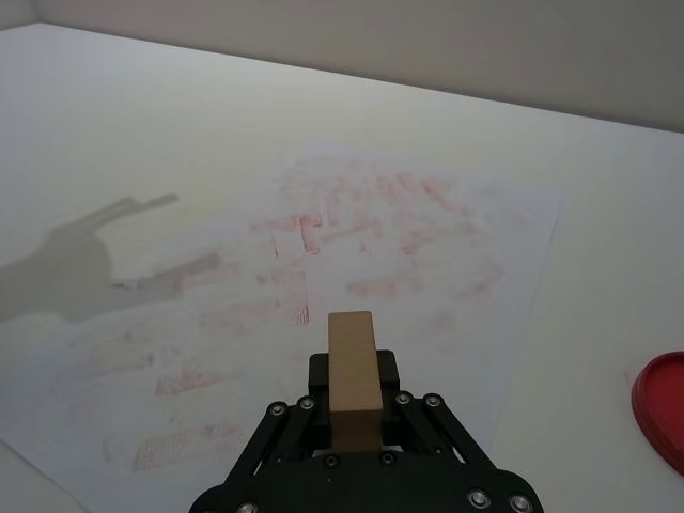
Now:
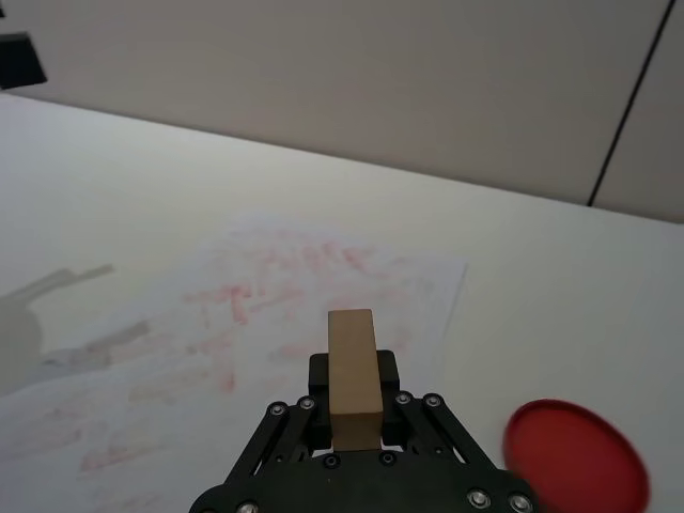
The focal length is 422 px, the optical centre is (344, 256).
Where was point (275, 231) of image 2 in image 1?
[343, 160]
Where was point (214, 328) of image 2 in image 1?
[284, 258]
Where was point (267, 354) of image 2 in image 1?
[343, 286]
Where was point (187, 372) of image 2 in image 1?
[258, 302]
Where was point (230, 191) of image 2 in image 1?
[293, 121]
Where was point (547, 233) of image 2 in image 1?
[659, 165]
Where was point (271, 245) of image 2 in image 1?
[341, 174]
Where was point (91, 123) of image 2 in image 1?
[148, 57]
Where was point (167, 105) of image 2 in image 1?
[223, 36]
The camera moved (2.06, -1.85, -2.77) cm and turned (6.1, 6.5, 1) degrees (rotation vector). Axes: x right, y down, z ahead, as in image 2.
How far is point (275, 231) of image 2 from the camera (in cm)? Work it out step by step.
Match in image 1: (343, 160)
Lens distortion: small
With the camera's turn undone = (343, 160) rotated by (-6.1, -6.5, -1) degrees = (294, 206)
Shift in y = 206 - 231 = -25 px
Pixels from centre = 206 - 256 = -50 px
Depth = (focal length * move down - pixels from centre * move ahead) / shift = (422 * (-1.85) - (-50) * (-2.77)) / (-25) = (-780.7 - 138.5) / (-25) = -919.2 / (-25) = 36.8 cm
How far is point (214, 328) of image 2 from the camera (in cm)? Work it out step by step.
Match in image 1: (284, 258)
Lens distortion: small
With the camera's turn undone = (284, 258) rotated by (-6.1, -6.5, -1) degrees = (234, 305)
Shift in y = 305 - 328 = -23 px
Pixels from centre = 305 - 256 = 49 px
Depth = (focal length * move down - pixels from centre * move ahead) / shift = (422 * (-1.85) - 49 * (-2.77)) / (-23) = (-780.7 - (-135.73)) / (-23) = -644.97 / (-23) = 28.0 cm
